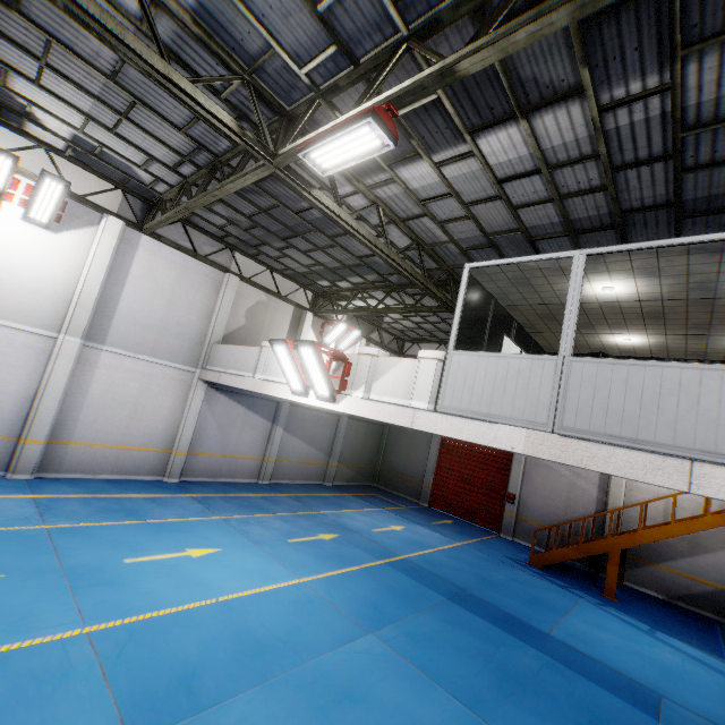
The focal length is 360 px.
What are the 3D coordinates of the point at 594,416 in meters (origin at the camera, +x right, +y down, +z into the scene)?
(3.29, 0.76, 5.15)

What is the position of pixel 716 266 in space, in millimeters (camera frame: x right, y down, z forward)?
(5241, -1417, 5367)

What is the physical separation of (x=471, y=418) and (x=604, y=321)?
448 centimetres

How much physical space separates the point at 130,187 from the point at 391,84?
9.71 metres

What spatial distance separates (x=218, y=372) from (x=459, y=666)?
34.2ft

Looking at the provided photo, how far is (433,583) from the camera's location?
951 cm

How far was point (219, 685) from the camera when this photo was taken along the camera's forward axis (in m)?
4.71

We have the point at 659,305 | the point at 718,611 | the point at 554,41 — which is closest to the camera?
the point at 554,41

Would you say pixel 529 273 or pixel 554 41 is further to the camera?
pixel 529 273

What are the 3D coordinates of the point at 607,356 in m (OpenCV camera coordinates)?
(4.13, -0.11, 6.11)

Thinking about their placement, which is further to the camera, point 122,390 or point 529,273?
point 122,390

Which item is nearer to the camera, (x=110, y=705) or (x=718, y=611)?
(x=110, y=705)

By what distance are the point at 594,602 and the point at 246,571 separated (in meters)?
10.4

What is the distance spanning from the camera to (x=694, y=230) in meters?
7.67

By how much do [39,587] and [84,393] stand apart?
6.85m

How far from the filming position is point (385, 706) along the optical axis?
16.5ft

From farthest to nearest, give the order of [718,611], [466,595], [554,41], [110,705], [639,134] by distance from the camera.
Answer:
1. [718,611]
2. [466,595]
3. [639,134]
4. [554,41]
5. [110,705]

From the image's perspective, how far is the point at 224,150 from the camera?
8.65 metres

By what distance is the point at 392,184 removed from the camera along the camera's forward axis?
8.45 metres

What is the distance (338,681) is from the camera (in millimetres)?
5285

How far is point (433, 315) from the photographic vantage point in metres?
17.0

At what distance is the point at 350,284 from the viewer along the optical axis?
15.7 meters

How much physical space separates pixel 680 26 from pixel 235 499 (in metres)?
14.8
